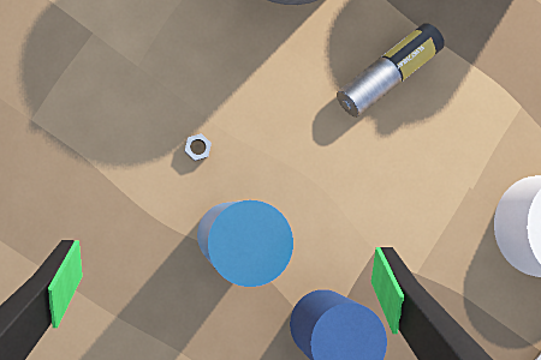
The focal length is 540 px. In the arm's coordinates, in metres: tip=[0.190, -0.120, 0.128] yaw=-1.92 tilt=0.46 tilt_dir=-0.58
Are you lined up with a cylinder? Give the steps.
Cylinder: pixel (247, 241)
Going straight down, the gripper lands at: (214, 249)
Gap right in the image ≈ 0.013 m
Gap up in the image ≈ 0.004 m
Image right, in the arm's axes = (cos(yaw), sin(yaw)) = (cos(-1.92), sin(-1.92)) = (-0.342, -0.940)
Image up, in the arm's axes = (-sin(yaw), cos(yaw)) = (0.940, -0.342)
Move = gap right * image right + gap up * image up = 0.013 * (-0.342, -0.940) + 0.004 * (0.940, -0.342) = (-0.001, -0.014) m
New position = tip + move = (0.190, -0.120) + (-0.001, -0.014) = (0.189, -0.134) m
Distance to move = sqrt((-0.001)^2 + (-0.014)^2) = 0.014 m
Lined up (within 0.02 m)? 0.014 < 0.02, so yes
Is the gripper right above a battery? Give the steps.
Battery: pixel (390, 70)
Going straight down, the gripper lands at: (214, 249)
Gap right in the image ≈ 0.098 m
Gap up in the image ≈ 0.094 m
Image right, in the arm's axes = (cos(yaw), sin(yaw)) = (cos(-1.92), sin(-1.92)) = (-0.342, -0.940)
Image up, in the arm's axes = (-sin(yaw), cos(yaw)) = (0.940, -0.342)
Move = gap right * image right + gap up * image up = 0.098 * (-0.342, -0.940) + 0.094 * (0.940, -0.342) = (0.055, -0.124) m
New position = tip + move = (0.190, -0.120) + (0.055, -0.124) = (0.245, -0.244) m
Distance to move = sqrt(0.055^2 + (-0.124)^2) = 0.136 m
Lined up (within 0.02 m)? 0.136 >= 0.02, so no
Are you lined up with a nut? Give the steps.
Nut: pixel (201, 139)
Going straight down, the gripper lands at: (214, 249)
Gap right in the image ≈ -0.002 m
Gap up in the image ≈ 0.053 m
Image right, in the arm's axes = (cos(yaw), sin(yaw)) = (cos(-1.92), sin(-1.92)) = (-0.342, -0.940)
Image up, in the arm's axes = (-sin(yaw), cos(yaw)) = (0.940, -0.342)
Move = gap right * image right + gap up * image up = -0.002 * (-0.342, -0.940) + 0.053 * (0.940, -0.342) = (0.051, -0.016) m
New position = tip + move = (0.190, -0.120) + (0.051, -0.016) = (0.241, -0.136) m
Distance to move = sqrt(0.051^2 + (-0.016)^2) = 0.053 m
Lined up (within 0.02 m)? 0.053 >= 0.02, so no
